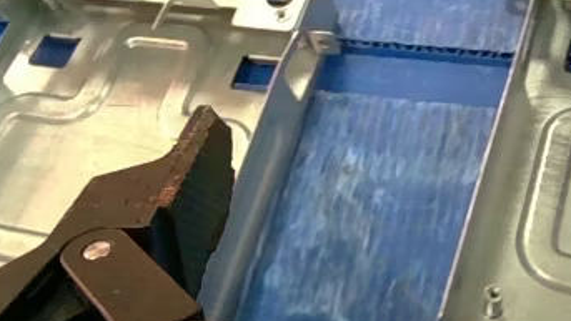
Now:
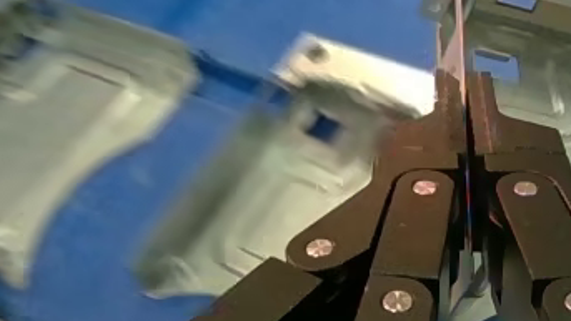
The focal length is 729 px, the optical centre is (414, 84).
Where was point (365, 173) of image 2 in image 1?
[106, 91]
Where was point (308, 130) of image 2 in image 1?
[35, 59]
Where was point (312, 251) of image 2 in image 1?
on the gripper
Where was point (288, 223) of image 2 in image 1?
[17, 173]
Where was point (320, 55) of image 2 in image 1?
out of view
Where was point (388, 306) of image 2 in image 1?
on the gripper
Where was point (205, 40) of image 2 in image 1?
out of view
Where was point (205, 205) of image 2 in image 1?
out of view
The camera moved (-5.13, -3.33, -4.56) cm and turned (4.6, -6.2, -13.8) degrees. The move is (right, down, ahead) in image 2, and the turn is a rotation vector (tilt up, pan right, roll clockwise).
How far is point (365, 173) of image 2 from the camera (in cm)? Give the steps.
Match in image 1: (106, 91)
Lens distortion: small
Without the rotation = (106, 91) rotated by (-4.6, 6.2, 13.8) degrees = (195, 86)
Parallax in x = 195 - 365 = -170 px
Pixels from centre = 195 - 414 = -219 px
Depth = (focal length * move right - pixels from centre * move ahead) / parallax = (729 * (-5.13) - (-219) * (-4.56)) / (-170) = (-3739.77 - 998.64) / (-170) = -4738.41 / (-170) = 27.9 cm
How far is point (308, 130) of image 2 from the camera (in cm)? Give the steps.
Match in image 1: (35, 59)
Lens distortion: small
Without the rotation = (35, 59) rotated by (-4.6, 6.2, 13.8) degrees = (140, 41)
Parallax in x = 140 - 308 = -168 px
Pixels from centre = 140 - 414 = -274 px
Depth = (focal length * move right - pixels from centre * move ahead) / parallax = (729 * (-5.13) - (-274) * (-4.56)) / (-168) = (-3739.77 - 1249.44) / (-168) = -4989.21 / (-168) = 29.7 cm
